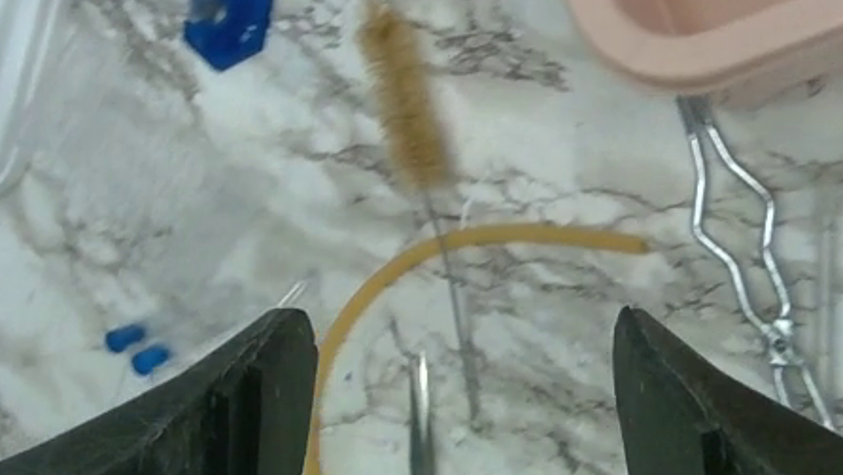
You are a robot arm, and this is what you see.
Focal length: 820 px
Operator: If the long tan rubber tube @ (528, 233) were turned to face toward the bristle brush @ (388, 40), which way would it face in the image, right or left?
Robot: Left
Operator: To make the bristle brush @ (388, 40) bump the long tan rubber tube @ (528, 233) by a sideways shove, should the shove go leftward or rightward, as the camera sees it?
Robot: Rightward
